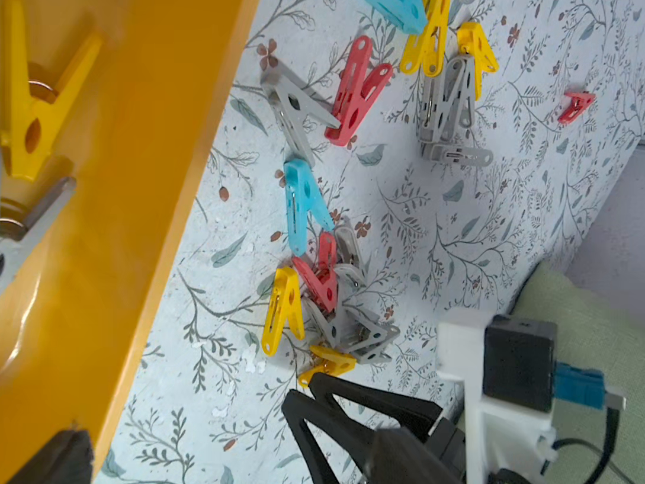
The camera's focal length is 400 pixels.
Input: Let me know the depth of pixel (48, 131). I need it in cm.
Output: 12 cm
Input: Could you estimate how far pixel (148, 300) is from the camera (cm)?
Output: 12 cm
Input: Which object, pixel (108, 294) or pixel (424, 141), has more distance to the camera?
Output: Pixel (424, 141)
